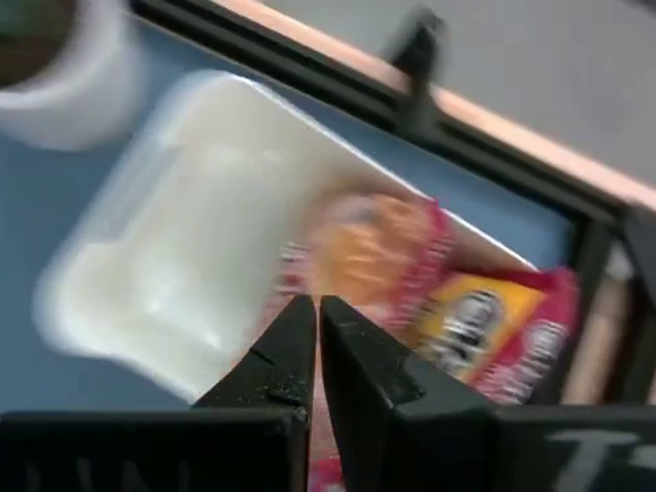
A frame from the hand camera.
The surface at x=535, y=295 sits 19.5 cm from the camera.
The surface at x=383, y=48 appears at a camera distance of 28.9 cm.
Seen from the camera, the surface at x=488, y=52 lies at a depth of 33.1 cm.
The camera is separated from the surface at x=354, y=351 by 7.6 cm.
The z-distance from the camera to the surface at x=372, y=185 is 21.8 cm.
